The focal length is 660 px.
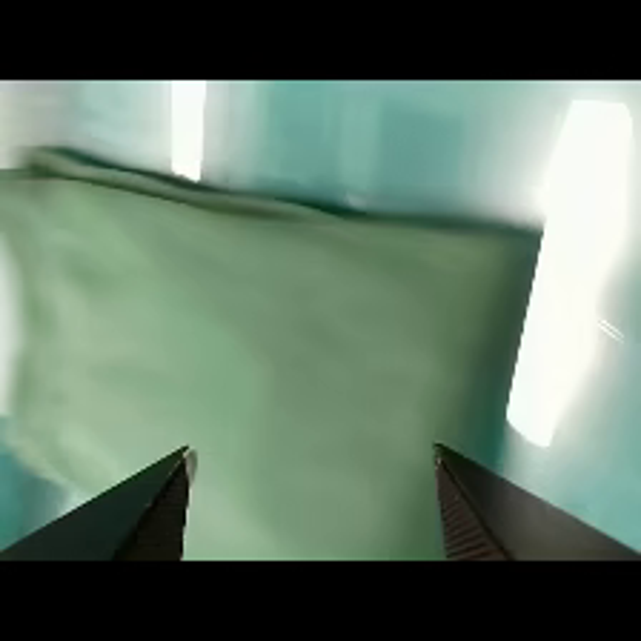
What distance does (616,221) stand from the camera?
0.688ft

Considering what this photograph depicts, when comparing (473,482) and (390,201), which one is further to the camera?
(390,201)

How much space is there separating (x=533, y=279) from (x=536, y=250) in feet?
0.033

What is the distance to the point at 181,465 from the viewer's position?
7.22 inches

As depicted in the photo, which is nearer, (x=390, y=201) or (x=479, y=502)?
(x=479, y=502)

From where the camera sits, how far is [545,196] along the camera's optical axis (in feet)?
0.727

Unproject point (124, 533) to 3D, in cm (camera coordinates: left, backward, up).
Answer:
(3.4, -14.4, -3.9)

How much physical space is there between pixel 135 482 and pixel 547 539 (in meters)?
0.097

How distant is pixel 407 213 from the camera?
25.8 cm

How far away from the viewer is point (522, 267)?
234 mm

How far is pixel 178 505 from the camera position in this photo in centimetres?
18.3

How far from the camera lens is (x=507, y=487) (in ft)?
0.524

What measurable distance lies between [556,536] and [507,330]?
12.5 centimetres

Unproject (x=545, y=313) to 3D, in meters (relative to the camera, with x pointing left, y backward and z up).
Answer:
(-0.095, -0.233, 0.015)

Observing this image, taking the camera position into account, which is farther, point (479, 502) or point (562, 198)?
point (562, 198)

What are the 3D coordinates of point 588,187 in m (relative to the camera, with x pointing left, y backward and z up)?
(-0.100, -0.212, 0.055)

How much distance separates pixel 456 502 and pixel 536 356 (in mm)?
91

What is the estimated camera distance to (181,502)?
18.5 cm

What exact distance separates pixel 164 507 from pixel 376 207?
155mm

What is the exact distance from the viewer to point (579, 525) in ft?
0.455
